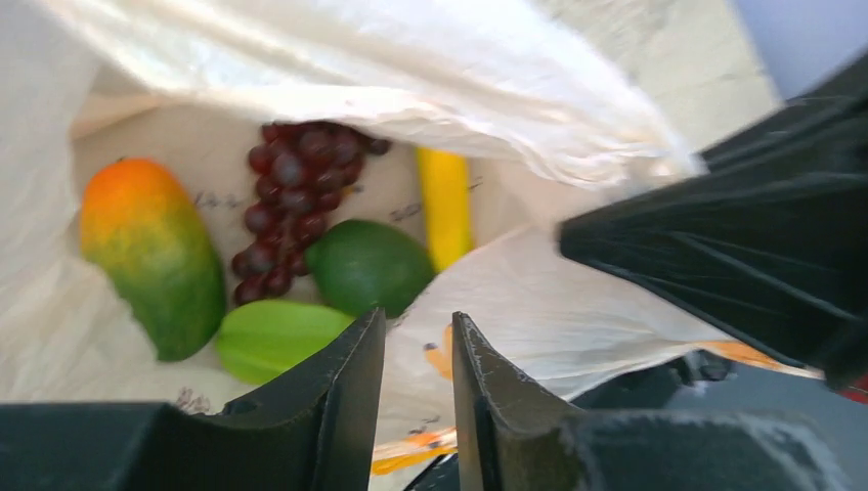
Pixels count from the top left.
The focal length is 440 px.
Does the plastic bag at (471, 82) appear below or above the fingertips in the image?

above

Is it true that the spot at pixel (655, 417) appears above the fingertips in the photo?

no

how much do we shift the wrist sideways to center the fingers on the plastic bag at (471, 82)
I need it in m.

0.017 meters to the right

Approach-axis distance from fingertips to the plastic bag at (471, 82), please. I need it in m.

0.036 meters

